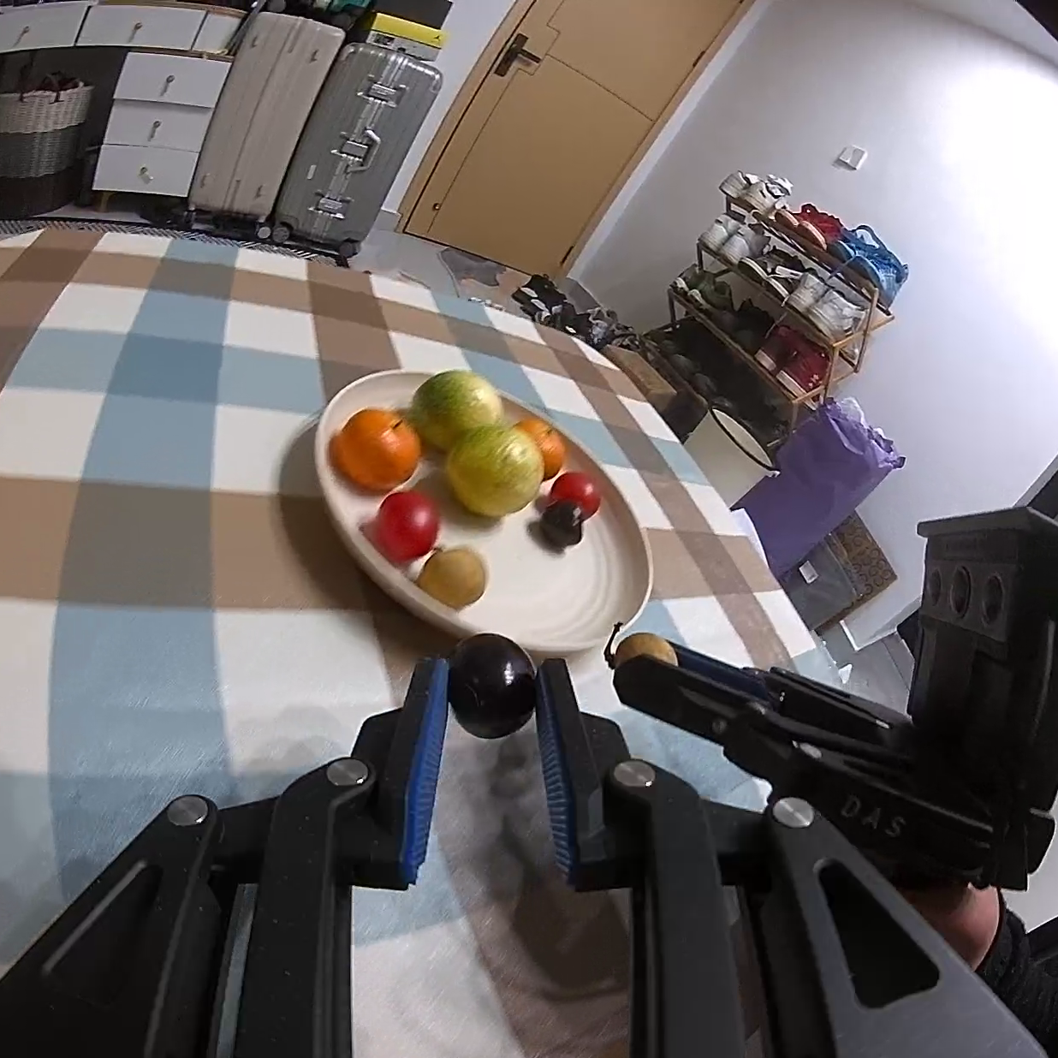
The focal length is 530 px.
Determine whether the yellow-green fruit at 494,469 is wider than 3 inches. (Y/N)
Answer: N
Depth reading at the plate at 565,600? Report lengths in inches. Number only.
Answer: 11.1
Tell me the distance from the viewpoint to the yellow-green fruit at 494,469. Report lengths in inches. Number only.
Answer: 10.3
